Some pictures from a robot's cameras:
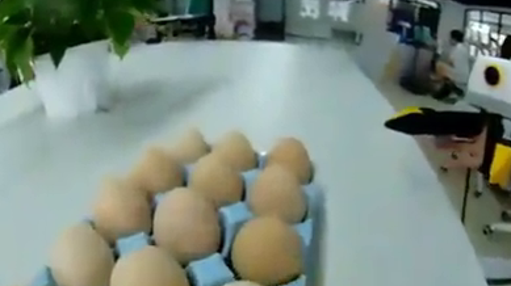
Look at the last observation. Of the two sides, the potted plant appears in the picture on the left.
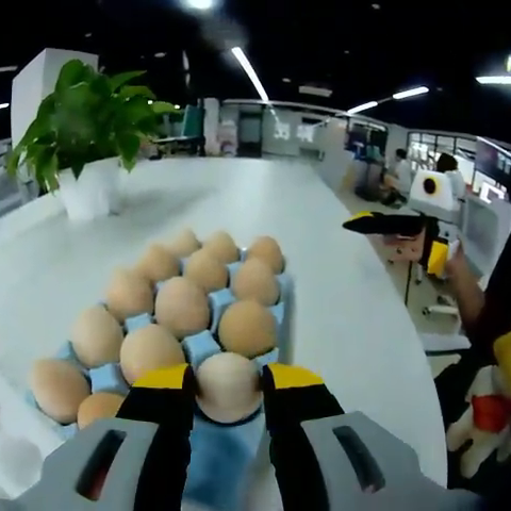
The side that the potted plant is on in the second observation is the left.
